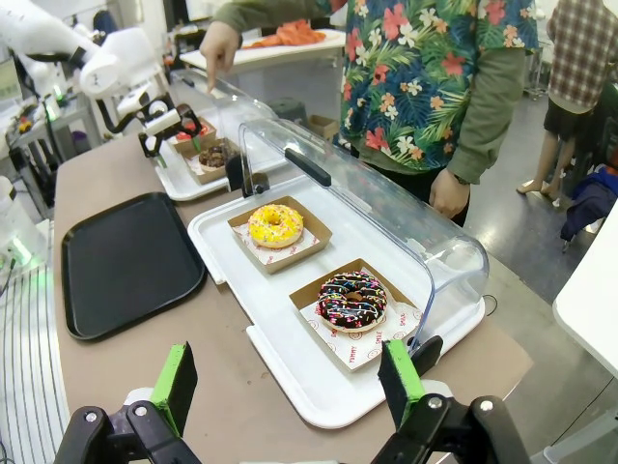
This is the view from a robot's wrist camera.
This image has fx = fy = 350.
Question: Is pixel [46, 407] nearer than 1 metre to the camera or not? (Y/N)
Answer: Y

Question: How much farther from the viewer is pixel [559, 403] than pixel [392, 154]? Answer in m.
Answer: That's about 0.274 metres.

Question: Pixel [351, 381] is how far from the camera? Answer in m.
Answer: Approximately 0.410 metres.

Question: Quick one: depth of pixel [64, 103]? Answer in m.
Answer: It's 2.063 metres away.

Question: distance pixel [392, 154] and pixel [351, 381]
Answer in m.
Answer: They're about 0.484 metres apart.

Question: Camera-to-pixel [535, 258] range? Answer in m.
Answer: Close to 1.569 metres.

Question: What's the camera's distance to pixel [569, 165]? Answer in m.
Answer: 1.765 metres.

